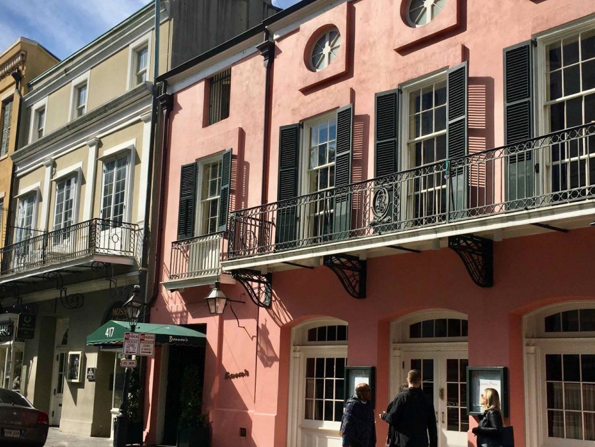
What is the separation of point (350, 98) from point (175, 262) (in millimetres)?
5931

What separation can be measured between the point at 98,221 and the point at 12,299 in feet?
20.5

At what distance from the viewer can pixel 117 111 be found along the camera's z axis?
20062mm

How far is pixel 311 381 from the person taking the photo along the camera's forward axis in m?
14.0

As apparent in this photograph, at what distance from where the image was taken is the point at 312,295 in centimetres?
1360

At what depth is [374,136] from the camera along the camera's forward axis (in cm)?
1292

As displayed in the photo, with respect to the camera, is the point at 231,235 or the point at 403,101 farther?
the point at 231,235

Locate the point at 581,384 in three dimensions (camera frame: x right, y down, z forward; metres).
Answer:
(3.85, 2.19, 10.03)

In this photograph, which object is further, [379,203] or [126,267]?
[126,267]

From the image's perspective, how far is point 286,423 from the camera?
13.9 meters

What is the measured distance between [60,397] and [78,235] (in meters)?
4.81

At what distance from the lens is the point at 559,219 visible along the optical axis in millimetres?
8940

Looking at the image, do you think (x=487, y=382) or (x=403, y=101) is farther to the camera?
(x=403, y=101)

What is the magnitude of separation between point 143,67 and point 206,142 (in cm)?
445

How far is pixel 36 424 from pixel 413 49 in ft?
32.2

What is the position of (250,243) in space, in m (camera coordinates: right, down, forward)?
(-0.91, 0.39, 14.56)

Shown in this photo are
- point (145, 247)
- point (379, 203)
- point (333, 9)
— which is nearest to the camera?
point (379, 203)

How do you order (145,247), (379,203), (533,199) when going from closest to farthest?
1. (533,199)
2. (379,203)
3. (145,247)

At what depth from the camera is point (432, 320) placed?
1220 cm

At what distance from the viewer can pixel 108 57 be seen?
70.3 feet

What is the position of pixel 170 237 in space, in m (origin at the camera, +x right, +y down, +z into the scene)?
(-2.91, 0.33, 17.43)

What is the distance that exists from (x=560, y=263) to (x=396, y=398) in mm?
2902

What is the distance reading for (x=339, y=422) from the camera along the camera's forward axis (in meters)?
13.2
